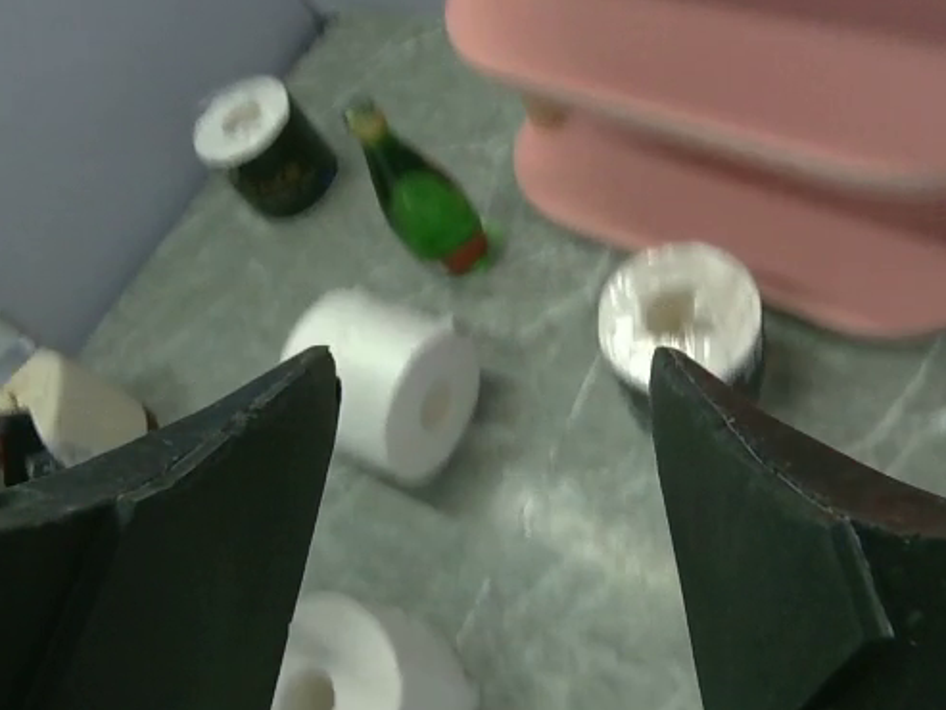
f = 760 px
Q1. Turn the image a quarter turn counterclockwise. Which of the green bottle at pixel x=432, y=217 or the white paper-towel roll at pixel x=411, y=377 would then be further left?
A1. the green bottle

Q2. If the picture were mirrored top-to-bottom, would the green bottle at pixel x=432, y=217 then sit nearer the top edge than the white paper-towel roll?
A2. no

